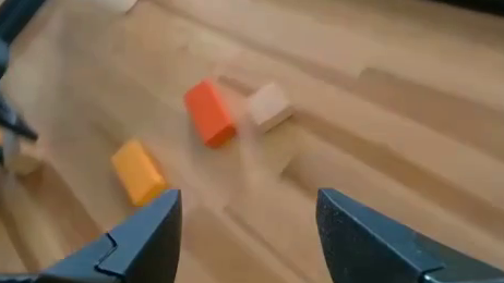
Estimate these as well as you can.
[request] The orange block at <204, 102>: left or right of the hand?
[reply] Left!
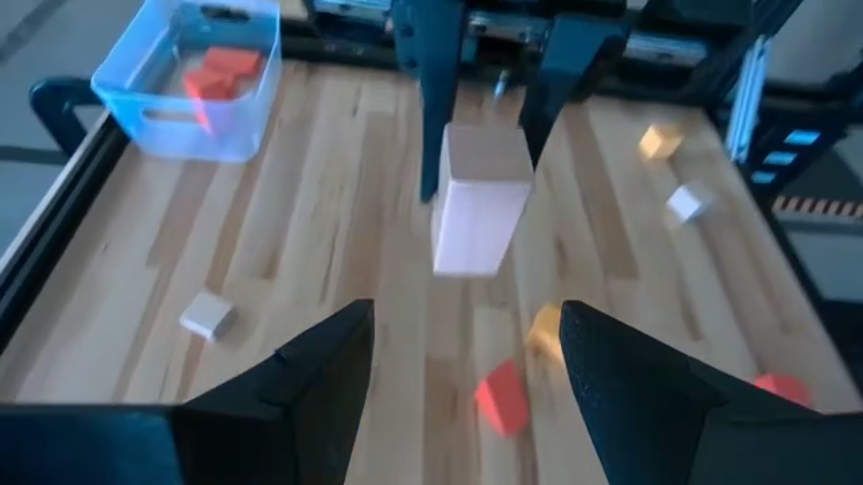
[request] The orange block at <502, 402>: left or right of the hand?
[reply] Right!
